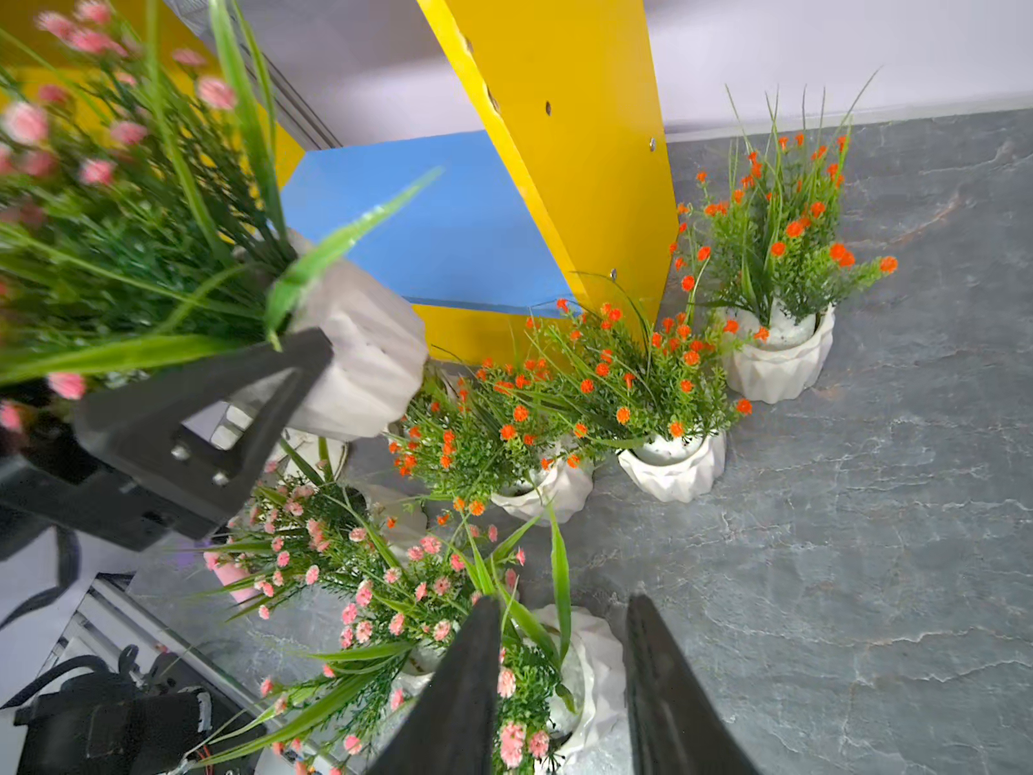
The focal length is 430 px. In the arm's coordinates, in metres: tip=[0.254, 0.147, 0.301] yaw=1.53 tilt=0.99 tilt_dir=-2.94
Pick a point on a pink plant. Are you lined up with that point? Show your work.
Pink plant: pixel (364, 347)
Going straight down, the gripper lands at: (689, 626)
Offset right in the image ≈ -0.121 m
Offset up in the image ≈ 0.115 m
Image right, in the arm's axes = (cos(yaw), sin(yaw)) = (cos(1.53), sin(1.53)) = (0.041, 0.999)
Image up, in the arm's axes = (-sin(yaw), cos(yaw)) = (-0.999, 0.041)
Move = offset right · image right + offset up · image up = -0.121 · (0.041, 0.999) + 0.115 · (-0.999, 0.041) = (-0.120, -0.116) m
New position = tip + move = (0.254, 0.147) + (-0.120, -0.116) = (0.134, 0.031) m
Distance to move = √((-0.120)² + (-0.116)²) = 0.167 m
Lined up (within 0.02 m)? 0.167 ≥ 0.02, so no
